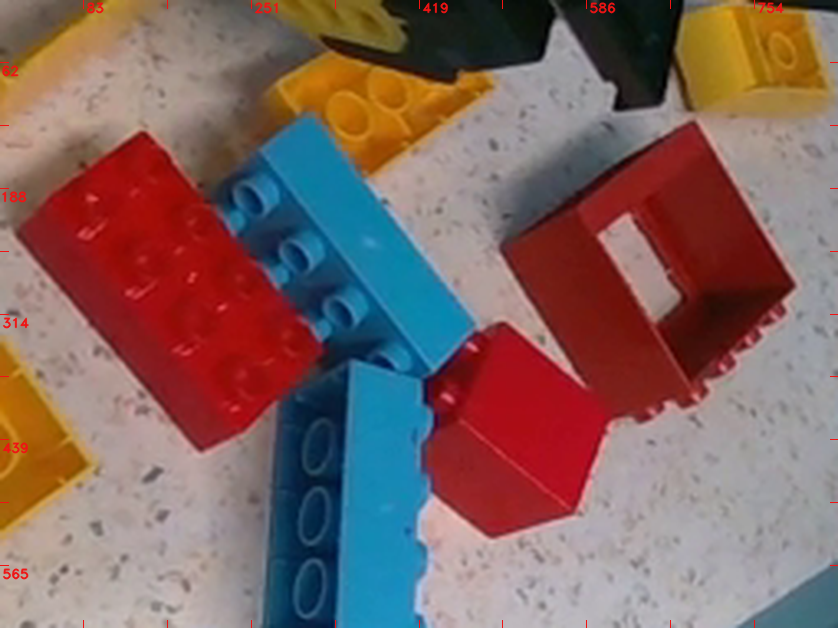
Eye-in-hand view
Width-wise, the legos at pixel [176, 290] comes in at four centimetres.
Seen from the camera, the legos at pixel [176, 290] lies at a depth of twenty-seven centimetres.
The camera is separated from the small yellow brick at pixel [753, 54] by forty-one centimetres.
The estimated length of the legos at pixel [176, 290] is six centimetres.
